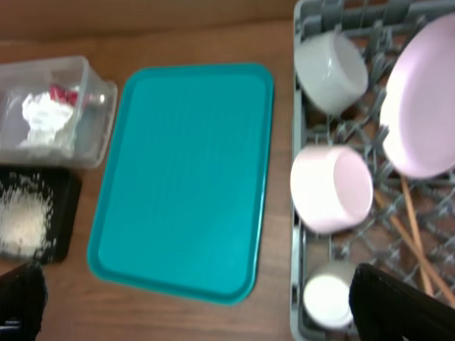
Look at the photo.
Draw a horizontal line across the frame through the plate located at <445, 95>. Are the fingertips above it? no
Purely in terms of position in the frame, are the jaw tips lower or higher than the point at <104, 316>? higher
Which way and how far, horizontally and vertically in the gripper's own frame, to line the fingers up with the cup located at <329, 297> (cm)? right by 14.6 cm / down by 21.1 cm
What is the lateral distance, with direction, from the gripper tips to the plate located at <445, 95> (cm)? right by 28.8 cm
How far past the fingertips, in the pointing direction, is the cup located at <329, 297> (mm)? 187 mm
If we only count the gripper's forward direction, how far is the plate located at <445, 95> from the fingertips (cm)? 29.7 cm
